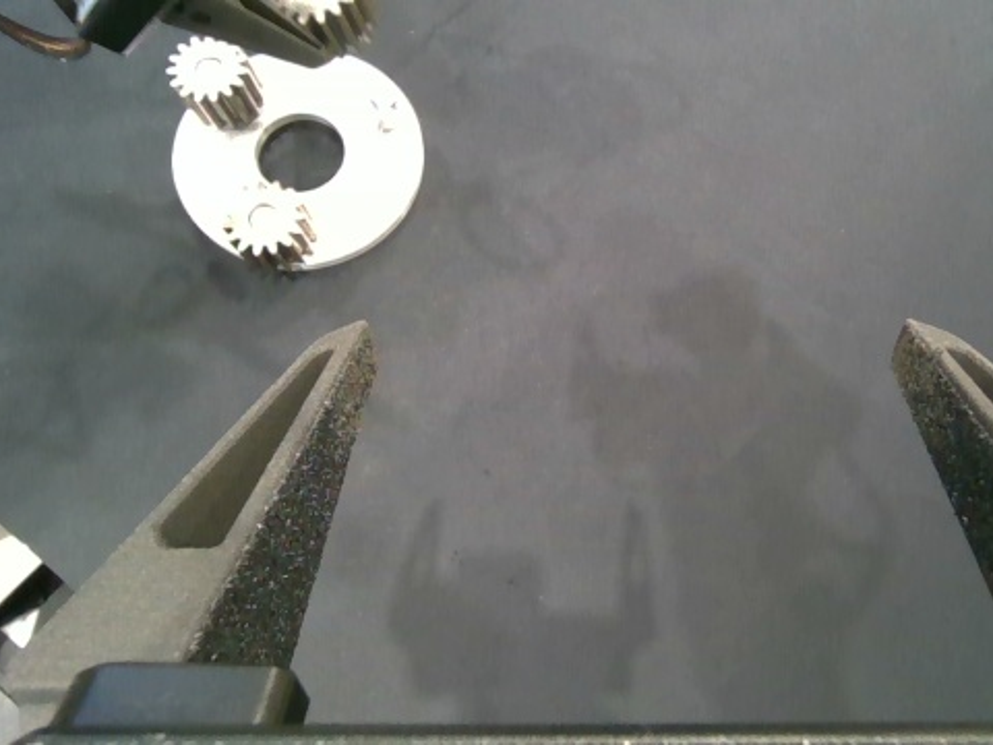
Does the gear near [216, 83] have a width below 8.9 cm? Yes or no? yes
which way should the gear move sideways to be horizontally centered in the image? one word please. right
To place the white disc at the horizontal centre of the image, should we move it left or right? right
